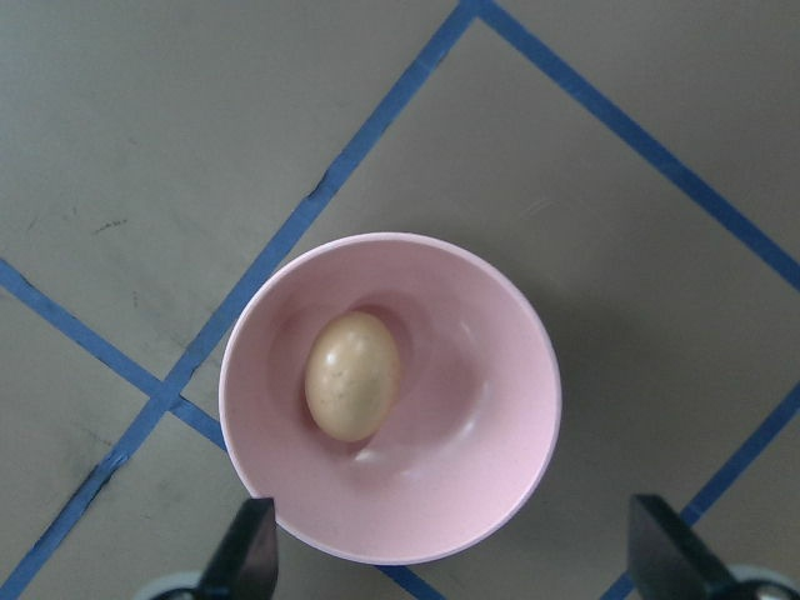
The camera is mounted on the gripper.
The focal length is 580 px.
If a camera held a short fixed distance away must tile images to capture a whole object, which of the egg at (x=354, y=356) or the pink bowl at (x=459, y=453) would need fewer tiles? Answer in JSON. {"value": "the egg"}
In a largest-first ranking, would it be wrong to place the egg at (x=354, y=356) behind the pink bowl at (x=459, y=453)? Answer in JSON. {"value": "no"}
